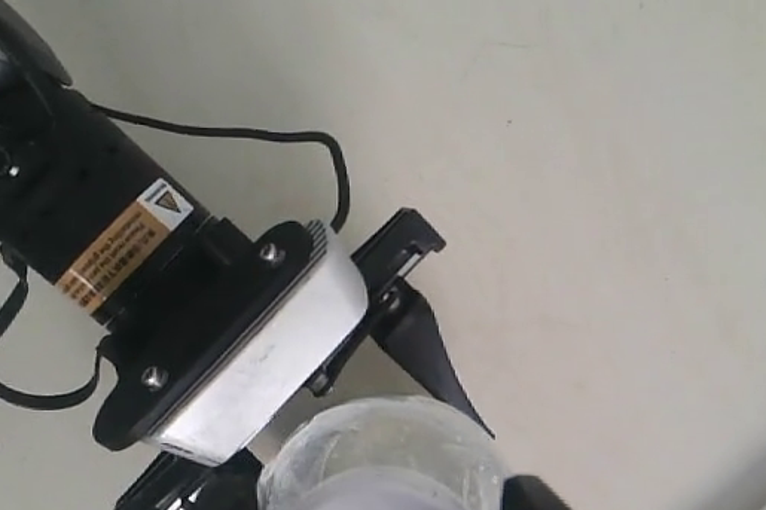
Query: How long is the label at (161,208), as best you can tell? I need it in cm. Round it.
Result: I make the label at (161,208) about 5 centimetres.
Query: Say the depth of the label at (161,208). I need it in cm. Round it.
Result: Estimated at 25 centimetres.
